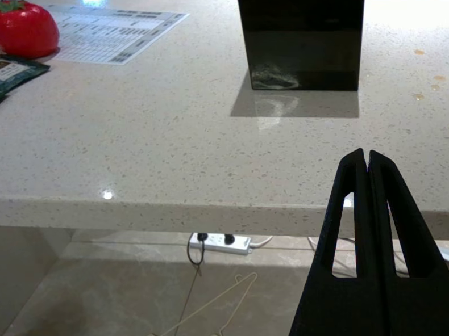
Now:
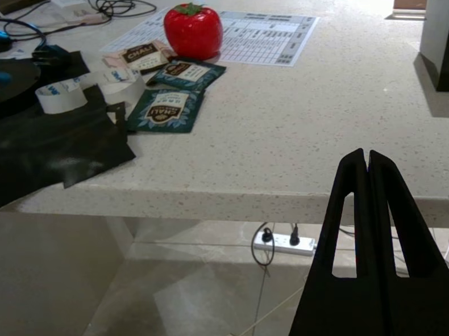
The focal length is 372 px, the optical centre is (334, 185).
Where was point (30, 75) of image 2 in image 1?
out of view
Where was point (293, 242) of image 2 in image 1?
[228, 241]
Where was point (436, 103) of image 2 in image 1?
[244, 101]
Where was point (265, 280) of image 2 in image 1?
[195, 279]
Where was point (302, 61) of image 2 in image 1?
[138, 59]
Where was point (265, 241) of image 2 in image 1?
[200, 240]
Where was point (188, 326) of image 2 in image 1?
[112, 325]
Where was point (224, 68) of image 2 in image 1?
[48, 67]
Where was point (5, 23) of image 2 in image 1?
out of view
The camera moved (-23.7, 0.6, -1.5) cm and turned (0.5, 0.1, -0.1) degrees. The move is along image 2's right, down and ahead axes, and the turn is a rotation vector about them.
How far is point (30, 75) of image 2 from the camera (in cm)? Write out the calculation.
Same point in image 1: out of view, so can't triangulate
Depth by eye: about 45.8 cm
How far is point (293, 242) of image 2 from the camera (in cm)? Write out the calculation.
Same point in image 1: (228, 241)
Lens distortion: small
Without the rotation = (228, 241) rotated by (-0.5, -0.1, 0.1) degrees = (227, 244)
Disparity in x = 227 - 293 = -66 px
Pixels from centre = 227 - 334 = -107 px
Depth = (focal length * move right - pixels from centre * move ahead) / disparity = (372 * (-23.7) - (-107) * (-1.5)) / (-66) = (-8816.4 - 160.5) / (-66) = -8976.9 / (-66) = 136.0 cm
